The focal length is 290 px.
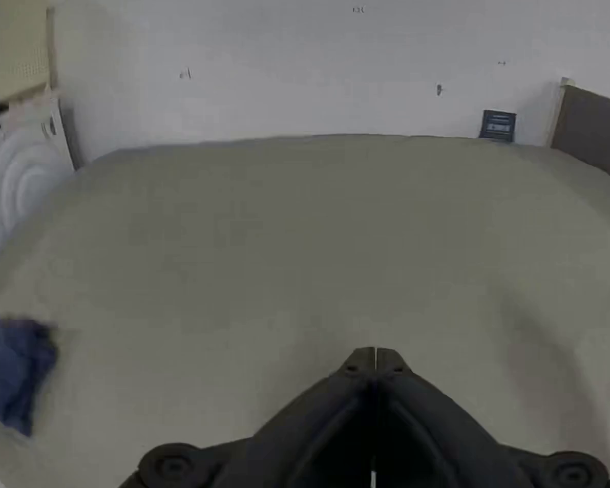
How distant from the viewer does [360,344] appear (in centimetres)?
31.5

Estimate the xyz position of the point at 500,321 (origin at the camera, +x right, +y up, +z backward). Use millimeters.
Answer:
(244, -105, -305)

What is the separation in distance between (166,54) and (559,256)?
1.343 m

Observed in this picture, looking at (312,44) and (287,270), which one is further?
(312,44)

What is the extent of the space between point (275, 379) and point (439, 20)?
117.6cm

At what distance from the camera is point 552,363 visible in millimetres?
239

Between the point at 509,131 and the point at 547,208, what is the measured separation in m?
0.717

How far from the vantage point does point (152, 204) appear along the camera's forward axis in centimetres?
63.9

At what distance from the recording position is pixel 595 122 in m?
0.616

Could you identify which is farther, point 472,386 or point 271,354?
point 271,354

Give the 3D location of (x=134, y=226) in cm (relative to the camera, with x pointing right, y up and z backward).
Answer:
(-36.6, 3.3, -56.4)

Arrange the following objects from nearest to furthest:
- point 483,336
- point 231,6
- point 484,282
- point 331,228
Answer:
1. point 483,336
2. point 484,282
3. point 331,228
4. point 231,6

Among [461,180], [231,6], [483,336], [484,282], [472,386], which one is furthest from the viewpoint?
[231,6]

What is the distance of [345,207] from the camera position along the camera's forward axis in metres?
0.565

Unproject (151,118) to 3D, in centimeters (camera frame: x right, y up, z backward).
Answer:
(-65.7, 48.8, -104.0)

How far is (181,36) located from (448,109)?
3.547 ft

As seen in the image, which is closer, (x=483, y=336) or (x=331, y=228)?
(x=483, y=336)

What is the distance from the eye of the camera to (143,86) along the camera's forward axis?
0.962 metres

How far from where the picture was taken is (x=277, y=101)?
3.271 feet

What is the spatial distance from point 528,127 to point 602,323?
44.06 inches

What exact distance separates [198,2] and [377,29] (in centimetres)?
66.6

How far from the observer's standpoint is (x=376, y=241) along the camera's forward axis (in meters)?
0.465

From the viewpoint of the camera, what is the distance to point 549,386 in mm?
219
